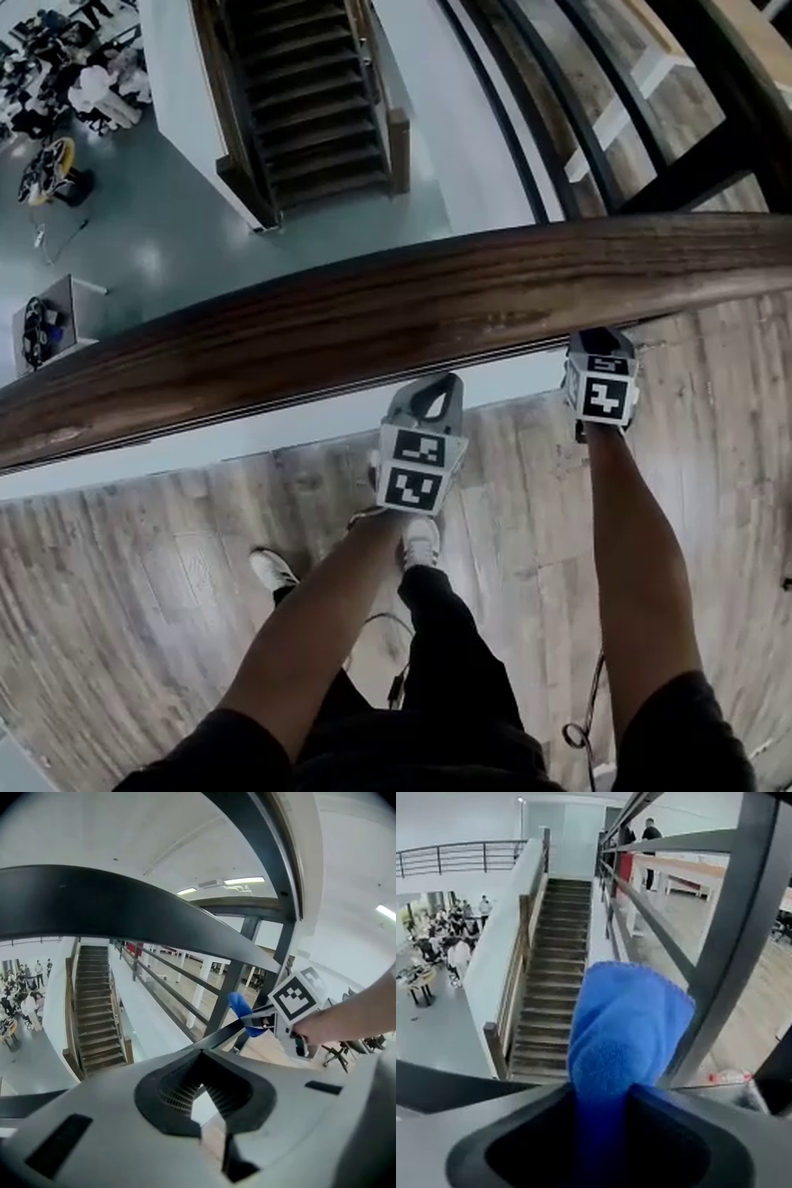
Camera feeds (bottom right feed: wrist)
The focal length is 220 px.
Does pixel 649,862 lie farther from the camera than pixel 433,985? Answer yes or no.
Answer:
No
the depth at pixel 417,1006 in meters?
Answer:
4.70 m
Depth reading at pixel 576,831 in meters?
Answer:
6.06 m
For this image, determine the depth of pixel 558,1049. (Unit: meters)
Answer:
3.91 m
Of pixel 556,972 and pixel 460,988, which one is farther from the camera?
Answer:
Pixel 460,988
